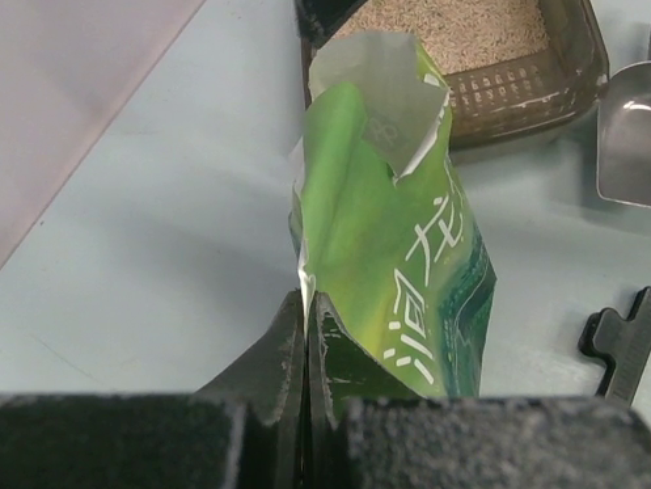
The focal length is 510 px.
1. Is the point at (556,189) set back farther from the camera than the point at (126,203)?
a: No
b: Yes
a: No
2. how far behind the point at (311,206), depth-wise, is the point at (380,290)?
a: 12.4 cm
b: 20.5 cm
c: 7.5 cm
d: 4.6 cm
d: 4.6 cm
3. At what distance from the camera does the point at (554,213) appear?
a: 44.0 cm
b: 22.7 cm
a: 44.0 cm
4. How far from the camera would you say the point at (198,209) is?
a: 53.0 cm
b: 31.9 cm
c: 19.2 cm
d: 87.9 cm
a: 53.0 cm
5. Estimate the real-world distance between the point at (556,189) and the point at (554,213). Report lengths in cm.
2.4 cm
6. How far apart are the point at (380,290) and the point at (311,206) in real space, point to point?
a: 9.8 cm
b: 5.9 cm
b: 5.9 cm
